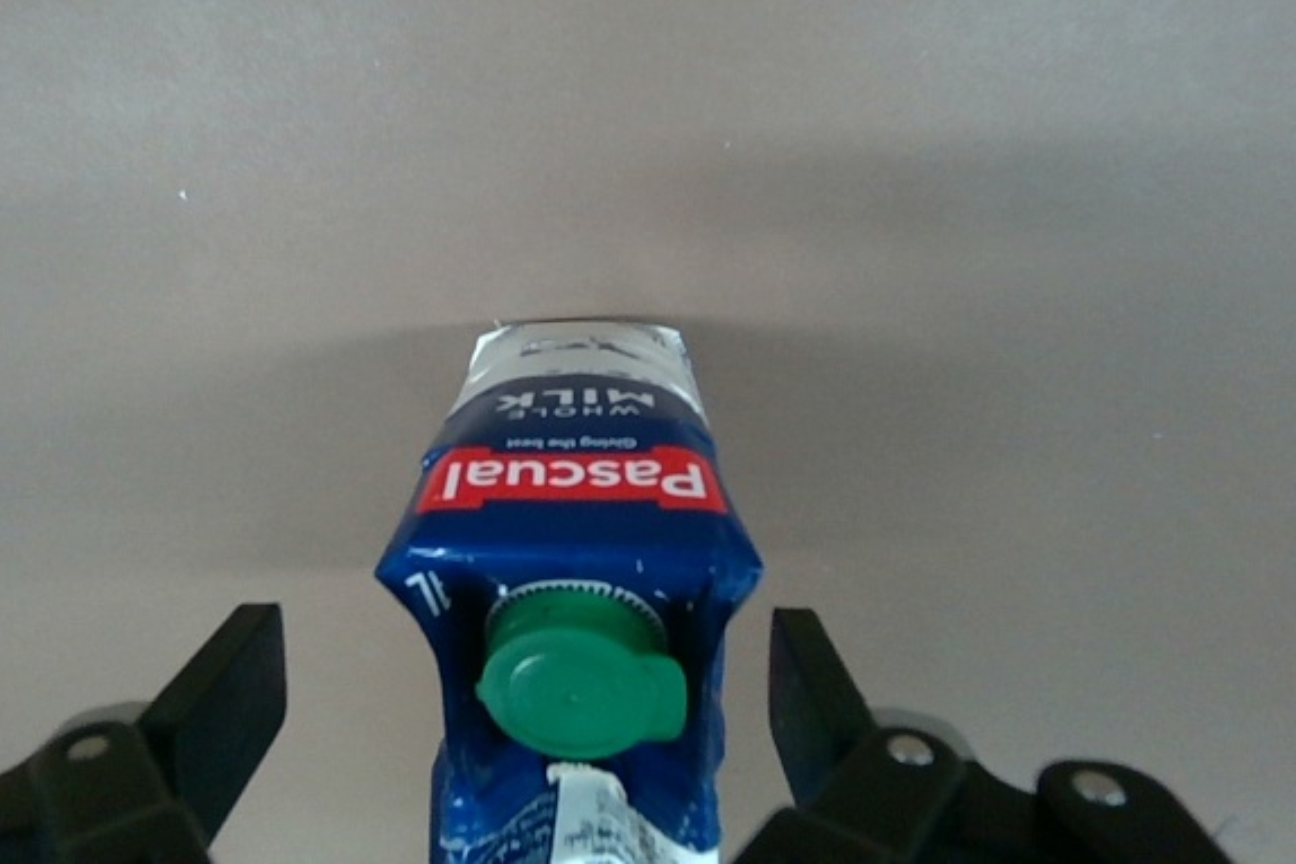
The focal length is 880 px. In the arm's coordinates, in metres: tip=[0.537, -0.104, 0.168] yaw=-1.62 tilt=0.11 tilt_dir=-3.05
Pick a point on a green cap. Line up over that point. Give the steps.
Green cap: at (581, 682)
Where the gripper would land: (525, 662)
Error right in the image ≈ 0.010 m
Error up in the image ≈ 0.011 m (as if seen from straight overhead; perspective puts the point's pixel below the landing spot)
Image right, in the arm's axes = (cos(yaw), sin(yaw)) = (cos(-1.62), sin(-1.62)) = (-0.049, -0.999)
Image up, in the arm's axes = (-sin(yaw), cos(yaw)) = (0.999, -0.049)
Move = error right · image right + error up · image up = 0.010 · (-0.049, -0.999) + 0.011 · (0.999, -0.049) = (0.010, -0.011) m
Goal = tip + move = (0.537, -0.104) + (0.010, -0.011) = (0.547, -0.115) m
Length of the move = √(0.010² + (-0.011)²) = 0.015 m
Lined up already (within 0.02 m)? 0.015 < 0.02, so yes
